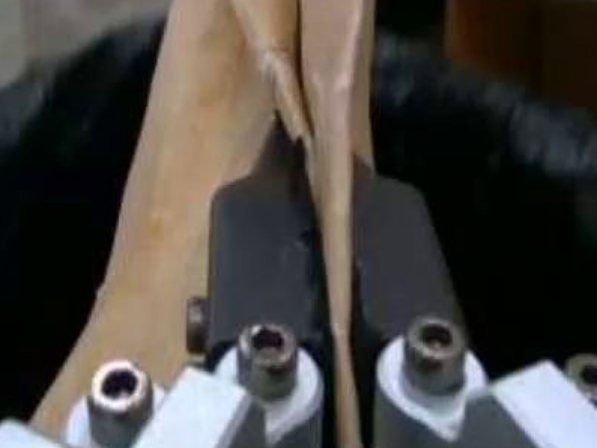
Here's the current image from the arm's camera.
> Would pixel (315, 66) be more than 6 in from the camera in this shot? (yes/no)
No
> Which one is deeper in the image, pixel (48, 20) or pixel (293, 11)?
Pixel (48, 20)
> Is pixel (525, 125) at less than 20 in from the camera? (yes/no)
Yes
> What's the depth to pixel (481, 12), in inches?
About 42.3 in
> Pixel (86, 116) is how far from the camera, in inches?
About 9.5 in
> How far does pixel (315, 66) sit from pixel (481, 12), in inches?
About 39.8 in
